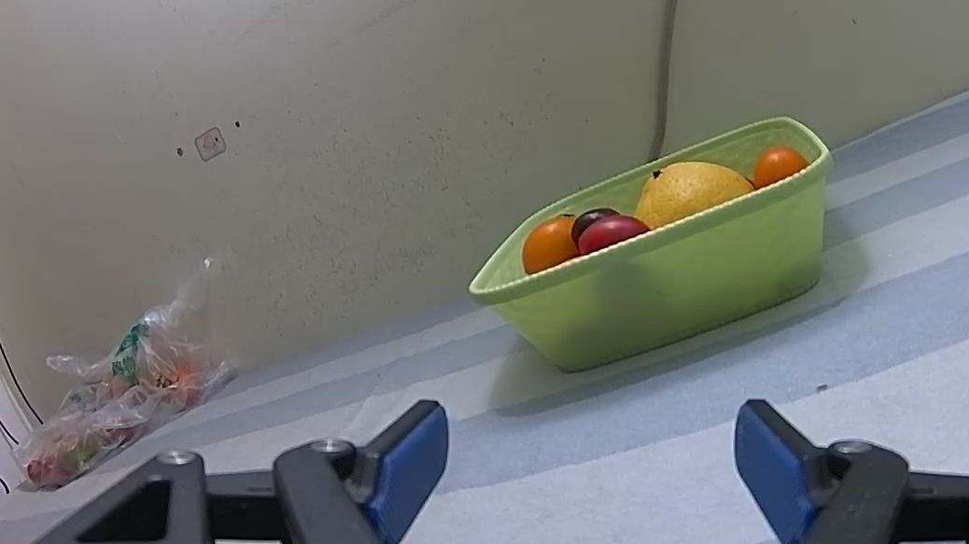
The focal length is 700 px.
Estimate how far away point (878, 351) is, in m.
0.221
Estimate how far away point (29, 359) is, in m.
0.698
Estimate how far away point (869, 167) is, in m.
0.417
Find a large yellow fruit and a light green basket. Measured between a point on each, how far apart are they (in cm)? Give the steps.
Large yellow fruit: at (690, 188), depth ≈ 29.9 cm
Light green basket: at (680, 296), depth ≈ 28.8 cm
Gap across the image ≈ 4.6 cm
Depth gap = 29.9 − 28.8 = 1.1 cm
Straight-line distance = √(gap across the image² + depth gap²) = √(4.6² + 1.1²) = 4.7 cm
